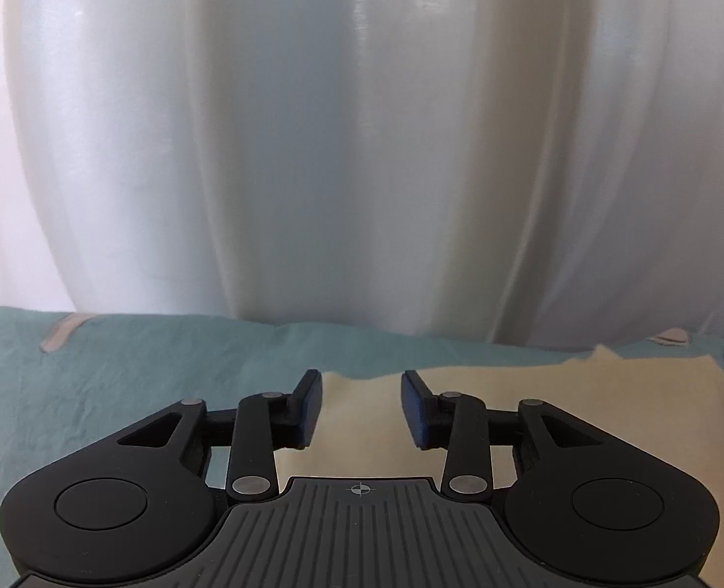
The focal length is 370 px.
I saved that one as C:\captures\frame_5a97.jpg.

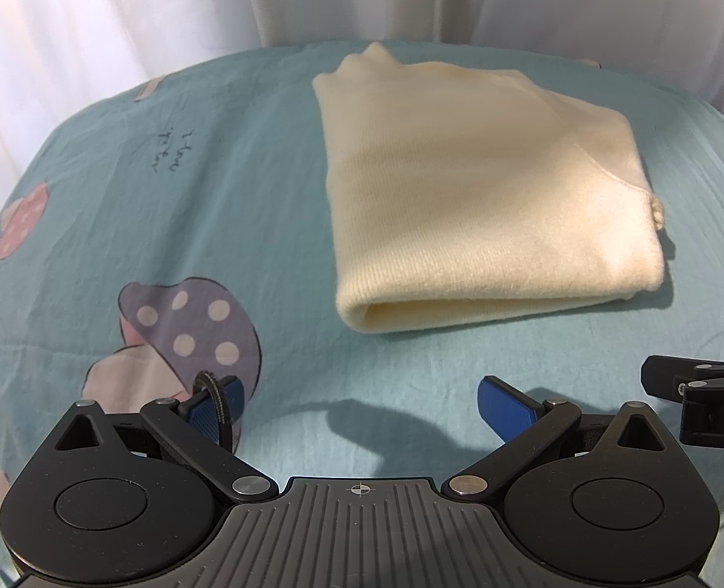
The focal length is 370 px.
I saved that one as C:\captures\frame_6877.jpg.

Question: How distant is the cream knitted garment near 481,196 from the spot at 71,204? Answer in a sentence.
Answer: The straight-line distance between the spot at 71,204 and the cream knitted garment near 481,196 is 39.9 centimetres.

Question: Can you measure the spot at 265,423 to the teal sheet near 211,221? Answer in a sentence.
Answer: In the real scene, the spot at 265,423 and the teal sheet near 211,221 are separated by 15.8 centimetres, point to point.

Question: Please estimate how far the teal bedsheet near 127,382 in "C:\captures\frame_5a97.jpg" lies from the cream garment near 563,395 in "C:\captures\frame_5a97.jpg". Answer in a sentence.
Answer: The real-world distance between the teal bedsheet near 127,382 in "C:\captures\frame_5a97.jpg" and the cream garment near 563,395 in "C:\captures\frame_5a97.jpg" is approximately 31.6 centimetres.

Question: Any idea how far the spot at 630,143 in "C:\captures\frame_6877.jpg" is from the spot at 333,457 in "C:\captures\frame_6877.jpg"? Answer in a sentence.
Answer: The distance separating the spot at 630,143 in "C:\captures\frame_6877.jpg" and the spot at 333,457 in "C:\captures\frame_6877.jpg" is roughly 30.1 centimetres.

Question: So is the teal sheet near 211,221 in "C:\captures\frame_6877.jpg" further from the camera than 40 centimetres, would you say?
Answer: no

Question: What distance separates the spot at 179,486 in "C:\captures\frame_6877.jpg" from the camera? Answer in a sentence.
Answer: The spot at 179,486 in "C:\captures\frame_6877.jpg" lies at roughly 6.0 centimetres from the camera.

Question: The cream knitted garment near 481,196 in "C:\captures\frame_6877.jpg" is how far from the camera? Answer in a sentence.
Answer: The distance from the camera to the cream knitted garment near 481,196 in "C:\captures\frame_6877.jpg" is 19.5 centimetres.

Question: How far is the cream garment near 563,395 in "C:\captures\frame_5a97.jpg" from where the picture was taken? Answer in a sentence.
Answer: Measured from the camera, the cream garment near 563,395 in "C:\captures\frame_5a97.jpg" is 22.5 centimetres away.

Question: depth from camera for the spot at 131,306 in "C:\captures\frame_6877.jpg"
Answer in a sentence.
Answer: The estimated depth of the spot at 131,306 in "C:\captures\frame_6877.jpg" from the camera is 22.6 centimetres.

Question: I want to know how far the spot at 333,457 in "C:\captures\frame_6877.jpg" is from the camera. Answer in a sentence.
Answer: The spot at 333,457 in "C:\captures\frame_6877.jpg" lies at roughly 17.3 centimetres from the camera.

